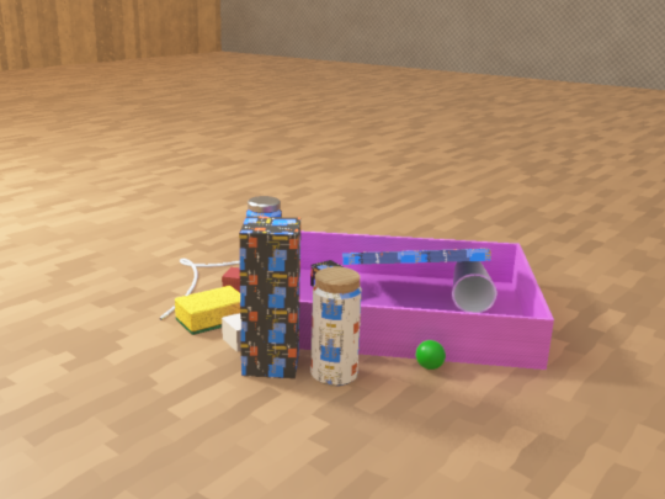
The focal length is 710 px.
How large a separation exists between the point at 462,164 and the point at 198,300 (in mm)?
1227

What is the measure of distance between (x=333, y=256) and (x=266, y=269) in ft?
1.326

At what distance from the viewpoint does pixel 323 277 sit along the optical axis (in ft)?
2.930

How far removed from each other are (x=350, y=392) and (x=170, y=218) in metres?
0.789

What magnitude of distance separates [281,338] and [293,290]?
0.070 metres

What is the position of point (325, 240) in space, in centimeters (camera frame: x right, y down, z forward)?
(-1.2, -1.5, 127.7)

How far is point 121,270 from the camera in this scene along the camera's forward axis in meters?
1.274

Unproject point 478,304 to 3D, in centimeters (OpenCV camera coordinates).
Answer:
(23.3, 8.9, 116.5)

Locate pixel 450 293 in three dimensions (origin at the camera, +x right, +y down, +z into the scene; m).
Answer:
(0.197, 0.075, 1.220)

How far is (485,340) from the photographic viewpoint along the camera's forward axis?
3.251 ft

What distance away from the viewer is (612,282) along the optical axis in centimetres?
129.8

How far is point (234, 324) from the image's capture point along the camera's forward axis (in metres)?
1.012

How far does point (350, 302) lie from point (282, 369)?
0.137m

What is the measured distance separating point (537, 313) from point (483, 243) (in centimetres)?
22.8

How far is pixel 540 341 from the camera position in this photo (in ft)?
3.229

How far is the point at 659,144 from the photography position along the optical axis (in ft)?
7.971

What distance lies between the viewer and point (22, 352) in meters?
0.978

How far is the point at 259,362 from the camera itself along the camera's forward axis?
938mm
